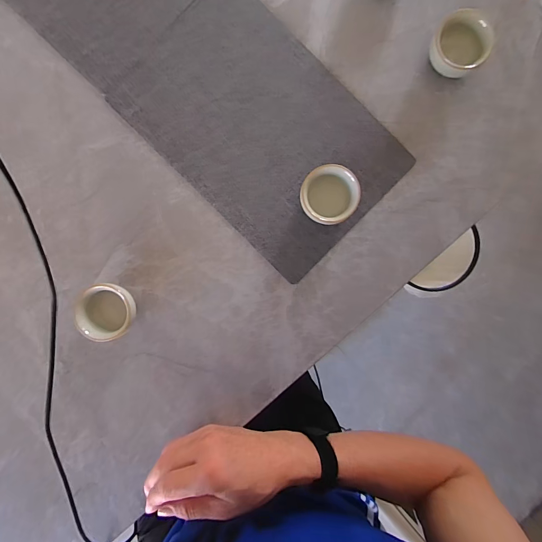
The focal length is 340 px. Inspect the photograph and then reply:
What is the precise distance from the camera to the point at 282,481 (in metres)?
0.347

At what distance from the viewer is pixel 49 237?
1.259 feet

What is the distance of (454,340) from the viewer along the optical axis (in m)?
1.184

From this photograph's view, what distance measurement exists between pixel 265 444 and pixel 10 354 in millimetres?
309

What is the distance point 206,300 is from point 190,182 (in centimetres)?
13.5

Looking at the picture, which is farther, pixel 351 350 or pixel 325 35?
pixel 351 350

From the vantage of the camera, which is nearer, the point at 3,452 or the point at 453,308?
the point at 3,452

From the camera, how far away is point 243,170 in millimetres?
380

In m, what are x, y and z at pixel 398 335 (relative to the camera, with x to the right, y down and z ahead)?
(0.439, 0.222, 1.158)

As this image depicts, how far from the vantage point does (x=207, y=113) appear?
37.8cm

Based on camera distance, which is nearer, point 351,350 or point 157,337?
point 157,337

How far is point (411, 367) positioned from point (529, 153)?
3.112 ft

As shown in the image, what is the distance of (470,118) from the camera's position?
0.379 m

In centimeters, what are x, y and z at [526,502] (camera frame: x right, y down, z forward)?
(92.0, 83.1, 120.9)

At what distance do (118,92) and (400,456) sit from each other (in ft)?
1.747

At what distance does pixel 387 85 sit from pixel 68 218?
0.392 metres

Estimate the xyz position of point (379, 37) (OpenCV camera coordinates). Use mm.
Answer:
(121, -261, 376)

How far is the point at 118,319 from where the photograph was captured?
0.360m

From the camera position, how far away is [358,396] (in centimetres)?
118.9

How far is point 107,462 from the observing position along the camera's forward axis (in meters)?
0.394

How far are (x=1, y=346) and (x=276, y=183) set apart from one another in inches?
14.49
